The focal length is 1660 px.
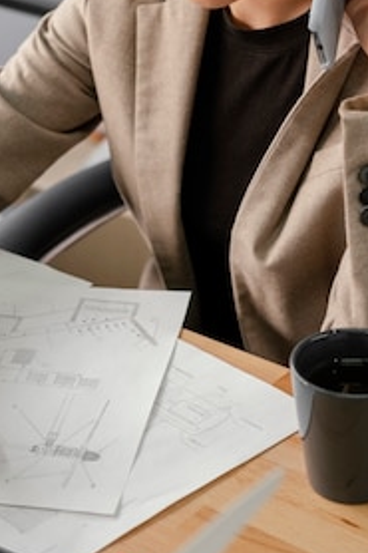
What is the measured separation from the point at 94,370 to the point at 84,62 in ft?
1.42

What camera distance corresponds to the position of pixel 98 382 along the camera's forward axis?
1291 mm

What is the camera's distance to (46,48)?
162 centimetres

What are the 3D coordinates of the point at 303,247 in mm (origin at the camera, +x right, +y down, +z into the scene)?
(106, -26, 1480)

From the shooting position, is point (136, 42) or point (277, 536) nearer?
point (277, 536)

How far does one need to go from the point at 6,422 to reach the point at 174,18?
0.49 m

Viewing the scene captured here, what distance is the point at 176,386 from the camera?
129 cm

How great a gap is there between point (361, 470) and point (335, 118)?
0.43m

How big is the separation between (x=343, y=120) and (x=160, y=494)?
0.35 meters

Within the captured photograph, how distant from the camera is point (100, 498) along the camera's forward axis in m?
1.16

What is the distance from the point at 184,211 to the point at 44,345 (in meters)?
0.34

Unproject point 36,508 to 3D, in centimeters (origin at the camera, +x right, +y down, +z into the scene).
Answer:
(-10, 16, 116)

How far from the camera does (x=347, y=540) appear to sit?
3.69 feet

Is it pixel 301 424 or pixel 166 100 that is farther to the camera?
pixel 166 100

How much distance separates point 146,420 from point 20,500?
130 mm

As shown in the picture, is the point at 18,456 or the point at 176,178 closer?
the point at 18,456

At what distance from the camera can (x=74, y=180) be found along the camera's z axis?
5.46ft

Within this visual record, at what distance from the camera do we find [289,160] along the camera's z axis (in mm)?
1481

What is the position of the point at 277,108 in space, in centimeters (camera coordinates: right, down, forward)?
(9, -16, 158)

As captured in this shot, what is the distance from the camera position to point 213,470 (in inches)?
46.9

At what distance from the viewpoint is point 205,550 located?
64 cm
